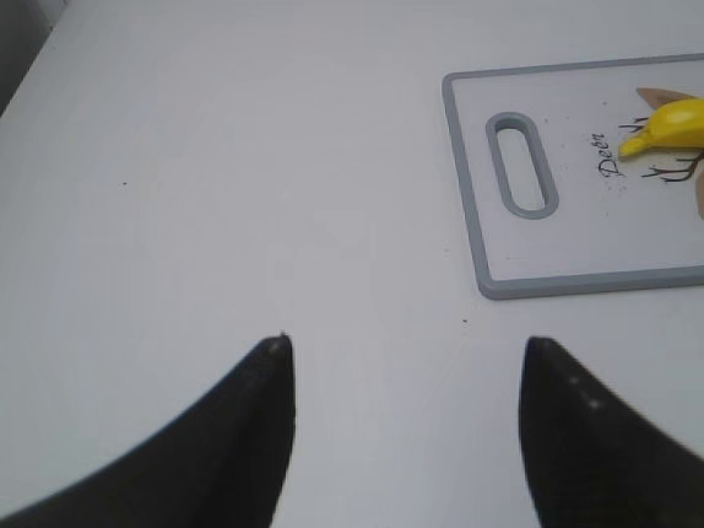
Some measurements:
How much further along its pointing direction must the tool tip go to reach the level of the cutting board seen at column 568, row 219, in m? 0.297 m ahead.
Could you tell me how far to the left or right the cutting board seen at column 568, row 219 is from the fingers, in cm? Around 11.7 cm to the right.
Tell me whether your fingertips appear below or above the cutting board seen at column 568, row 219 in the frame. In the frame, the fingertips are below the cutting board seen at column 568, row 219.
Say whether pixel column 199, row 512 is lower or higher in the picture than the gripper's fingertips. In the picture, pixel column 199, row 512 appears lower than the gripper's fingertips.
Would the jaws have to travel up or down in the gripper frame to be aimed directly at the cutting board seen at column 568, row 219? It's down in the gripper's frame.
